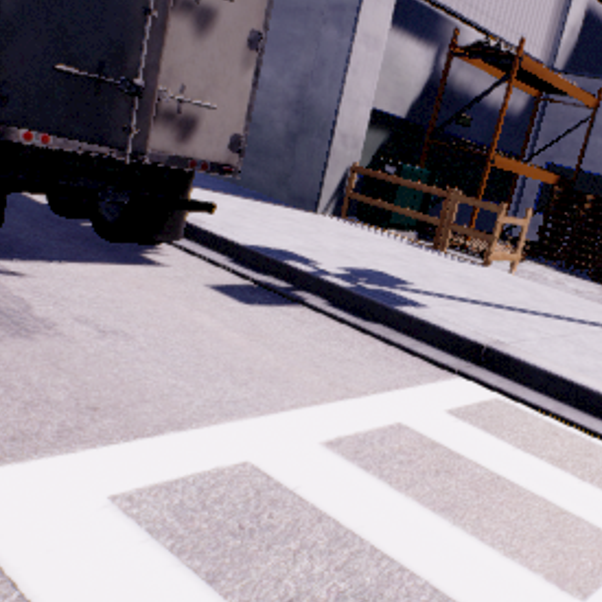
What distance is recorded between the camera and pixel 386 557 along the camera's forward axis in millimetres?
3355

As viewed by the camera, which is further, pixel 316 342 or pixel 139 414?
pixel 316 342

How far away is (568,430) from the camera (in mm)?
5545

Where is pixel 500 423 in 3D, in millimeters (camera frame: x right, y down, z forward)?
(1613, 991, 5410)

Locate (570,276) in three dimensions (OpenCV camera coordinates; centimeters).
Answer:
(617, -54, 1512)

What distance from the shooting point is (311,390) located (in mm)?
5381

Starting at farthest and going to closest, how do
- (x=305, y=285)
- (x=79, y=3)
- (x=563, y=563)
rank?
1. (x=305, y=285)
2. (x=79, y=3)
3. (x=563, y=563)

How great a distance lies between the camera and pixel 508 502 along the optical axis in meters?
4.11

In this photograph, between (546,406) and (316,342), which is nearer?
(546,406)

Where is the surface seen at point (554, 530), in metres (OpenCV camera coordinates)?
(1.48, 1.34, 3.85)

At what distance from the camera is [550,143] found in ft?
61.3

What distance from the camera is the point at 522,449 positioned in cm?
496

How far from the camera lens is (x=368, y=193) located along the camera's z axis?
15.0 m

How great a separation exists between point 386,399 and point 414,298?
2937 millimetres

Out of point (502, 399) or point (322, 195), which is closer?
point (502, 399)

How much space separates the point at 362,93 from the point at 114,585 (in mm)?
12839

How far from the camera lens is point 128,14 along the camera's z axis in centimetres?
648

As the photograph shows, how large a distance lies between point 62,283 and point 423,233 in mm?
10341

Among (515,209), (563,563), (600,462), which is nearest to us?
(563,563)

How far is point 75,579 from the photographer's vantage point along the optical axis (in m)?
2.92

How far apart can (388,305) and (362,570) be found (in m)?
4.54

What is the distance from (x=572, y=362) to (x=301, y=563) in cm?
451

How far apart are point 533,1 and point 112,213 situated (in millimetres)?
13777
